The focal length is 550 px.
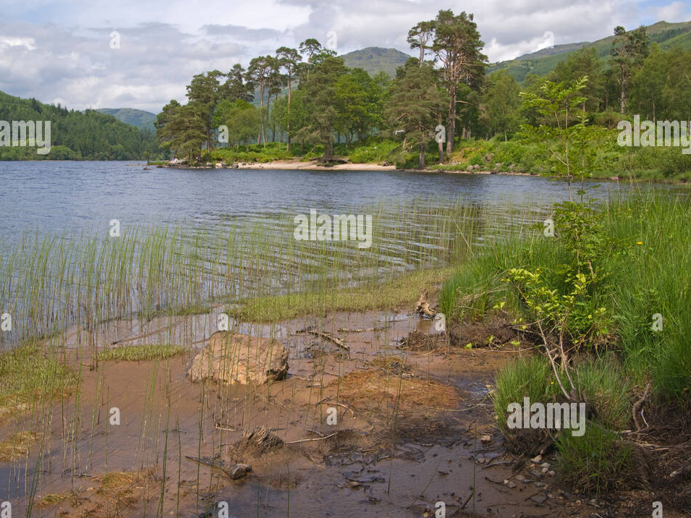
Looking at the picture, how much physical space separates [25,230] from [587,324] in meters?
21.3

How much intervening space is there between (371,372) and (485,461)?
286 centimetres

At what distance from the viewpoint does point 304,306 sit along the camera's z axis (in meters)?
11.6

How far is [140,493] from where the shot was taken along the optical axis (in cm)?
506

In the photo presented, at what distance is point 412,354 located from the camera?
9.28 meters

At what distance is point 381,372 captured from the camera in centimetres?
822

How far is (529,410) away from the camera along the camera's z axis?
5.75 metres

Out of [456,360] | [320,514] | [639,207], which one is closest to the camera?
[320,514]

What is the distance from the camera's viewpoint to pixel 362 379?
7.98 meters

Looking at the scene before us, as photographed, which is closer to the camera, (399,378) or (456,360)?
(399,378)

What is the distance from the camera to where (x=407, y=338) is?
32.1 ft

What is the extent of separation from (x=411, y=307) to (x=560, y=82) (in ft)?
20.7

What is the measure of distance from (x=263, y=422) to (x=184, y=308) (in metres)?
5.90

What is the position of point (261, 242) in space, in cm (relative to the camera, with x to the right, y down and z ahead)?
(-270, -52, 1768)

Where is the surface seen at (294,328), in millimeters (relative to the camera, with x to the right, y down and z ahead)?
(-990, 1362, 10744)

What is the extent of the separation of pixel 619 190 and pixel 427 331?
16.6 ft

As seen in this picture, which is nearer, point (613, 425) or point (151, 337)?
point (613, 425)

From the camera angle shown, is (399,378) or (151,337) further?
(151,337)

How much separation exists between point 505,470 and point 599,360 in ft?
6.44

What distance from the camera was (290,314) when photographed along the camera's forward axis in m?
11.6

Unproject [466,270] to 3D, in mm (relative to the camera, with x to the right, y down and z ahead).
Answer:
(2518, 236, 11607)

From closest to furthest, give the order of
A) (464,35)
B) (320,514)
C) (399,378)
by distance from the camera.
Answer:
1. (320,514)
2. (399,378)
3. (464,35)

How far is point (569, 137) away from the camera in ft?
25.9
